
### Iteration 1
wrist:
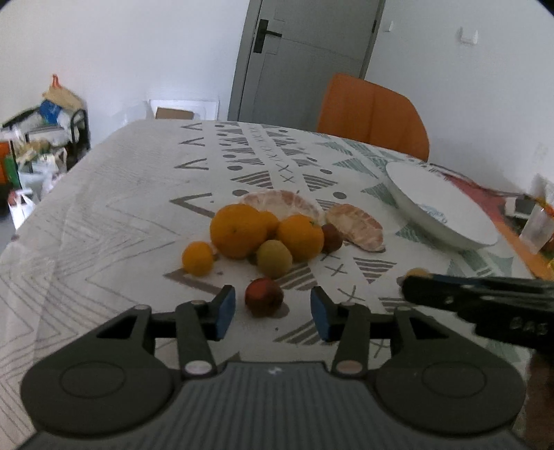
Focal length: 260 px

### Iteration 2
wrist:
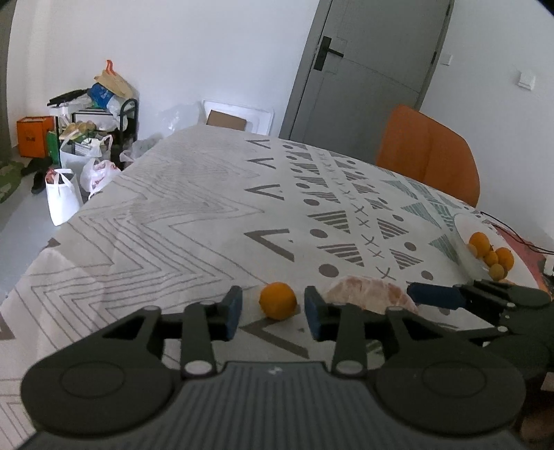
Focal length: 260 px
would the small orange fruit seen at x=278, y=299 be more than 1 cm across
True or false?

True.

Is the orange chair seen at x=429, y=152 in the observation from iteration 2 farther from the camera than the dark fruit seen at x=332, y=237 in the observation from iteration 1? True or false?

True.

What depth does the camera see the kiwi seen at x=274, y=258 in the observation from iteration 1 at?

18.2 cm.

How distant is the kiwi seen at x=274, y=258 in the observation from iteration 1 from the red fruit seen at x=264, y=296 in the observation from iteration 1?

3.6 cm.

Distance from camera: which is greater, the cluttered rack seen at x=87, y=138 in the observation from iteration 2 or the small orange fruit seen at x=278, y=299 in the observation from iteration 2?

The cluttered rack.

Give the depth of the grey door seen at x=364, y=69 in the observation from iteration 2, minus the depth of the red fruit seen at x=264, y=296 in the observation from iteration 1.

118.4 cm.

